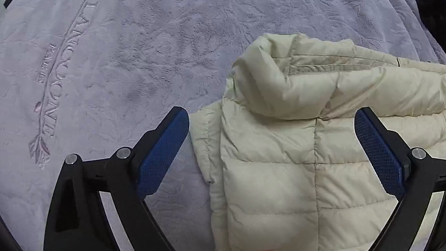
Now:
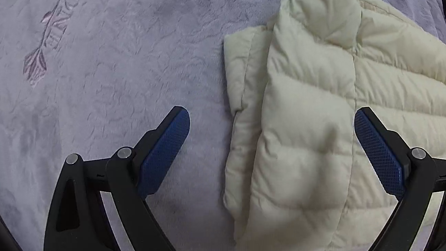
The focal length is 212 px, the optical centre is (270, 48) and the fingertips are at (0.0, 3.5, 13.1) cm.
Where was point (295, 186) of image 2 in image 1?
[264, 240]
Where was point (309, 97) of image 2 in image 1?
[262, 174]
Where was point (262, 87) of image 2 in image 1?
[221, 168]
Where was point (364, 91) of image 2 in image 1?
[324, 156]
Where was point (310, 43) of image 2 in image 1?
[257, 127]
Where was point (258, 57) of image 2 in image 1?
[216, 139]
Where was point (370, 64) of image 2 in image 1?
[334, 124]
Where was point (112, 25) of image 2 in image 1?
[93, 116]
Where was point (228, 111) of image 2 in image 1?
[203, 179]
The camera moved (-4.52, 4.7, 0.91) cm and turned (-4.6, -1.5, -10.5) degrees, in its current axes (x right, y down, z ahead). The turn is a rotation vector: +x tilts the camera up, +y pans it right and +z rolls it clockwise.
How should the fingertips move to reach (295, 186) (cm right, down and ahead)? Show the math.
Match in image 1: (264, 240)
Lens distortion: too large to triangulate
Estimated depth ≈ 12.1 cm
Right of the camera ≈ 1.7 cm
Down from the camera ≈ 9.3 cm
From the fingertips = (right, down, depth) − fingertips = (1.7, 9.3, 12.1) − (0.0, 3.5, 13.1) = (1.7, 5.8, -1.0) cm
Between the fingers? no
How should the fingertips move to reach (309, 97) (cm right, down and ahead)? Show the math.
Match in image 1: (262, 174)
Lens distortion: large, but it mostly cancels out here
Without the rotation = (262, 174) rotated by (4.6, 1.5, 10.5) degrees = (247, 149)
Shift in x = 247 − 309 = -62 px
Pixels from centre = 247 − 270 = -23 px
Depth = (focal length × move right − pixels from centre × move ahead) / shift = (212 × (-4.52) − (-23) × 0.91) / (-62) = (-958.24 − (-20.93)) / (-62) = -937.31 / (-62) = 15.1 cm
Right of the camera ≈ 2.9 cm
Down from the camera ≈ 3.6 cm
From the fingertips = (right, down, depth) − fingertips = (2.9, 3.6, 15.1) − (0.0, 3.5, 13.1) = (2.9, 0.1, 2.0) cm
Between the fingers? no
